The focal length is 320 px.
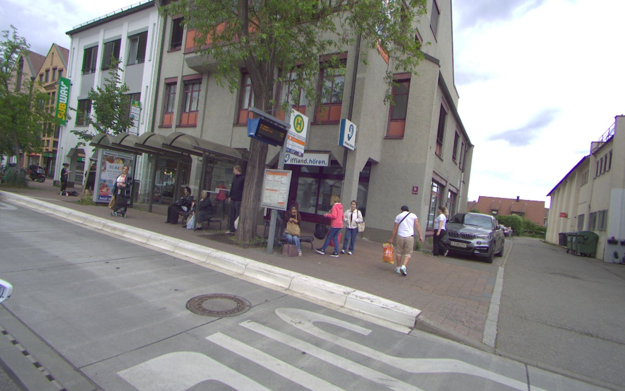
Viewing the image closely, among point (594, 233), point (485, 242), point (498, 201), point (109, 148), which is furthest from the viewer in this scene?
point (498, 201)

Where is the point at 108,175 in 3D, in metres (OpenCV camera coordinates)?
(-8.15, -1.08, 12.74)

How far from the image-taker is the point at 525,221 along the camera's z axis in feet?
200

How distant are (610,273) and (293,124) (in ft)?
42.5

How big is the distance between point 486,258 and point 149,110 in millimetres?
17133

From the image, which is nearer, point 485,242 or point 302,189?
point 485,242

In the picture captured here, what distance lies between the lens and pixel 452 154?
58.3 feet

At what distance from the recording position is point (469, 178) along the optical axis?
23.6 m

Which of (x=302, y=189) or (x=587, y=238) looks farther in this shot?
(x=587, y=238)

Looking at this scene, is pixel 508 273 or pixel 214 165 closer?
pixel 508 273

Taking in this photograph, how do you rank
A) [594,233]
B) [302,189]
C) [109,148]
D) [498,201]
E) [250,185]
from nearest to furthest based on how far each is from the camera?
[250,185], [109,148], [302,189], [594,233], [498,201]

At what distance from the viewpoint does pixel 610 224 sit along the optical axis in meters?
16.2

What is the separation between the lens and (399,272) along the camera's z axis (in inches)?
288

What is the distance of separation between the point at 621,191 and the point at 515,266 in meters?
10.1

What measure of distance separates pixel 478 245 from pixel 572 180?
1035 inches

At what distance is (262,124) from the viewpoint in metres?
6.76

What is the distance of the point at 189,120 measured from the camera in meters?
15.8

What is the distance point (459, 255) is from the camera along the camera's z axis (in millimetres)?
12727

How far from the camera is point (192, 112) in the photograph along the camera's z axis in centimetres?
1568

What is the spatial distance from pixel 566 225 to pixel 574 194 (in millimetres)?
3109

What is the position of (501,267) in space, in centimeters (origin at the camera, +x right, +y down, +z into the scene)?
(601, 196, 1030)

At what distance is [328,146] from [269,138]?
472 centimetres

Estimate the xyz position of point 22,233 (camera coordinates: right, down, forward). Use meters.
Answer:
(-6.13, 0.60, 6.76)
